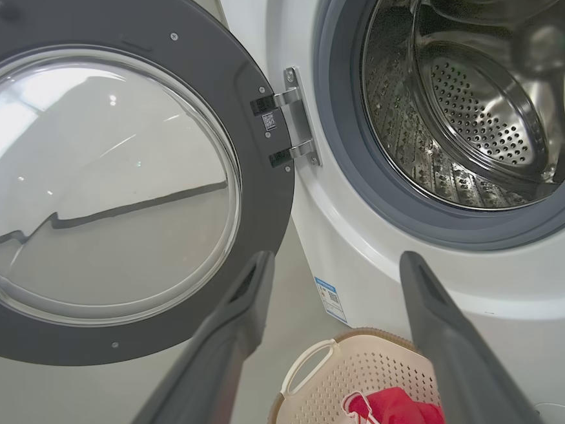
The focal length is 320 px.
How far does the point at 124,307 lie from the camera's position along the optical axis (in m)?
0.398

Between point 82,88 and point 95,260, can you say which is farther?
point 95,260

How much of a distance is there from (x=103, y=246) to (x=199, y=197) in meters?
0.113

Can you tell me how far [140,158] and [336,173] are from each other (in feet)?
0.776

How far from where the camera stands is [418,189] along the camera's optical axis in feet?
1.367

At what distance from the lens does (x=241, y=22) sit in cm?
39.7

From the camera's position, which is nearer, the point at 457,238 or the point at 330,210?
the point at 457,238

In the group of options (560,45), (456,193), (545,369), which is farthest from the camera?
(456,193)

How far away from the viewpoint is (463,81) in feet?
1.667

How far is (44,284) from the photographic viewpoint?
35.8 cm

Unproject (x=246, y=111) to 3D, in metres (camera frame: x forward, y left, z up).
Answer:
(0.388, 0.042, 0.121)

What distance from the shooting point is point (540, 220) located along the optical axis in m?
0.244

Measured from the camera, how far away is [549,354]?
0.278m

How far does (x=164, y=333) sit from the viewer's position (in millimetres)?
423

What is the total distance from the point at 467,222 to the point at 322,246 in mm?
247

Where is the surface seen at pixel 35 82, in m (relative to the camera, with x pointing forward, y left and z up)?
(0.309, 0.225, 0.118)

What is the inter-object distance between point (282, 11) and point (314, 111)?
0.119 metres

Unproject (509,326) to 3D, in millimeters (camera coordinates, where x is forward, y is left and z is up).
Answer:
(302, -238, -122)

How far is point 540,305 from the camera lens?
0.274 metres

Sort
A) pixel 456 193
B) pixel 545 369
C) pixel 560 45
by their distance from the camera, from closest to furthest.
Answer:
pixel 545 369 < pixel 560 45 < pixel 456 193

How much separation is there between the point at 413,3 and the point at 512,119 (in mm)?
252

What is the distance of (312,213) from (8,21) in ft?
1.295
